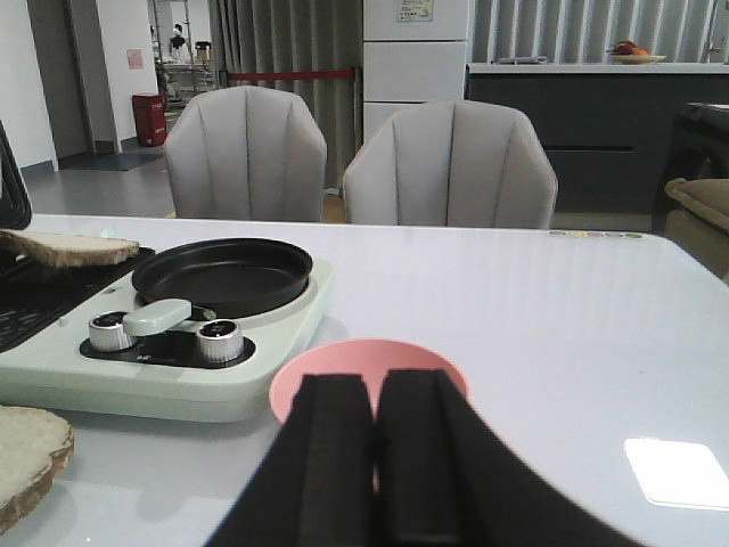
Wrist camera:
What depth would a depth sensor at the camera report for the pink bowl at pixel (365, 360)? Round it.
0.43 m, roughly.

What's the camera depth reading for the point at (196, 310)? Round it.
0.46 m or so.

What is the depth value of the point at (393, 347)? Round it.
The point at (393, 347) sits about 0.43 m away.

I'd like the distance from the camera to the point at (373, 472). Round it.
I'd say 0.09 m.

